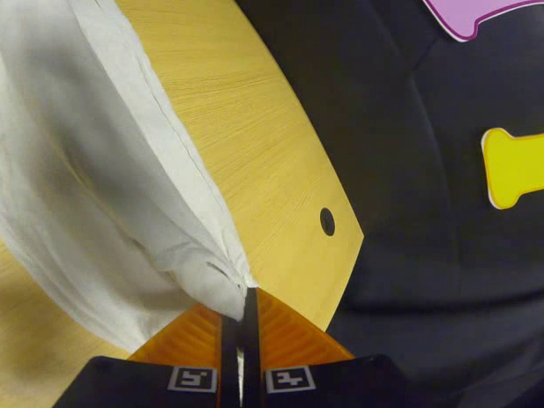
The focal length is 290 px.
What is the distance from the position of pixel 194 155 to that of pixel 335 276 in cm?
35.2

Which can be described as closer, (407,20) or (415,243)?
(407,20)

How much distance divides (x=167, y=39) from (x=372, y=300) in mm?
748

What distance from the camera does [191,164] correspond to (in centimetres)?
27.4

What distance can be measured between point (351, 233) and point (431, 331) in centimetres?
35.5

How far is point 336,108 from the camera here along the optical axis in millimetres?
538

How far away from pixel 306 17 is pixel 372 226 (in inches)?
22.23

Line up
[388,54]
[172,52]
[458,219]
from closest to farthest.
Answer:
[172,52]
[388,54]
[458,219]

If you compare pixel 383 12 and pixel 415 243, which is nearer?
pixel 383 12

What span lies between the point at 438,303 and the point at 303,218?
1.509ft

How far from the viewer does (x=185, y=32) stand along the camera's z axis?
0.331m

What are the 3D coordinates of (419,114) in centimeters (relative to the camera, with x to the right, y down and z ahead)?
(28.1, -17.6, 45.3)

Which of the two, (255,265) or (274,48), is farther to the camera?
(274,48)

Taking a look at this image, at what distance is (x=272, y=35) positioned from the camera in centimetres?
48.8

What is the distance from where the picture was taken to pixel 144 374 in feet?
0.190

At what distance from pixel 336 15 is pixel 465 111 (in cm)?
30.7

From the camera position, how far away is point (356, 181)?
2.056ft

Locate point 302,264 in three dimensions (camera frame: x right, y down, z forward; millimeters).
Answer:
(46, 102, 405)

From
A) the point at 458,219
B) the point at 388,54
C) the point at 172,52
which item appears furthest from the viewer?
the point at 458,219

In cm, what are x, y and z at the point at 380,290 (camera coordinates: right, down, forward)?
(27.6, 25.2, 65.1)

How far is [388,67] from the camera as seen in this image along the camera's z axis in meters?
0.424

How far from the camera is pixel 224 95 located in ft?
1.192

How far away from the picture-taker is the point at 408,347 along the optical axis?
0.525 metres
